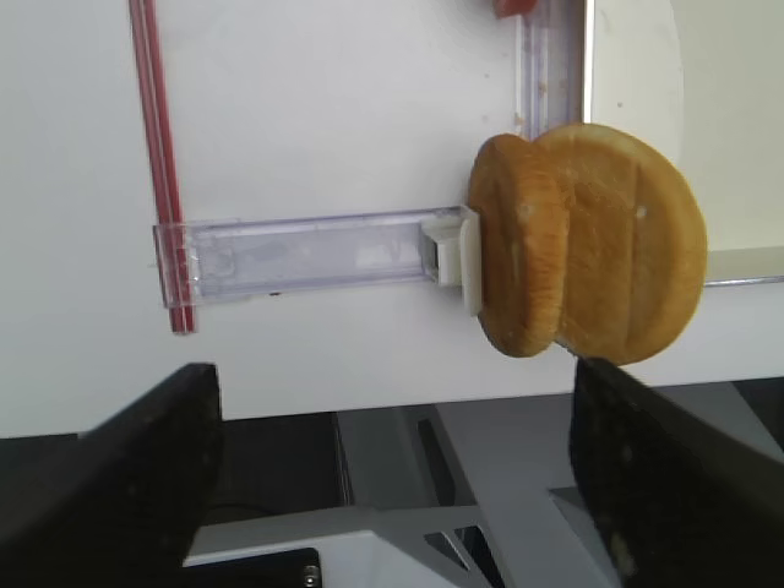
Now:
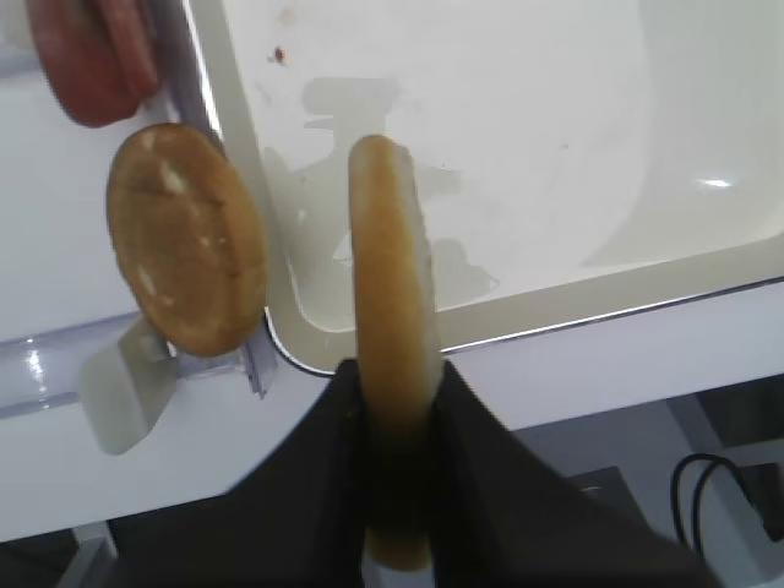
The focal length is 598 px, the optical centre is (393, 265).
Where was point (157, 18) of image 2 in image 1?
out of view
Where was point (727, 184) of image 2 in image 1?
out of view
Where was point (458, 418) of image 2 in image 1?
on the gripper
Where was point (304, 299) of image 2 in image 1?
hidden
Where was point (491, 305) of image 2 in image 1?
[760, 253]
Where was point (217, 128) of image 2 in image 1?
[588, 36]
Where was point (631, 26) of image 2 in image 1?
out of view
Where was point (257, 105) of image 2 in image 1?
[600, 30]
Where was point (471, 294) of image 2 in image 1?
[741, 240]
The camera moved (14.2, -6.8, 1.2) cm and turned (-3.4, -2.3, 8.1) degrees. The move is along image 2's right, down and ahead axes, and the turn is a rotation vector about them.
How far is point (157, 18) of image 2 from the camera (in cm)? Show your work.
Match in image 1: out of view, so can't triangulate
Depth by eye ≈ 21.5 cm
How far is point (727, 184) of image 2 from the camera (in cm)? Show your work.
Match in image 1: out of view, so can't triangulate
Depth by eye ≈ 27.1 cm
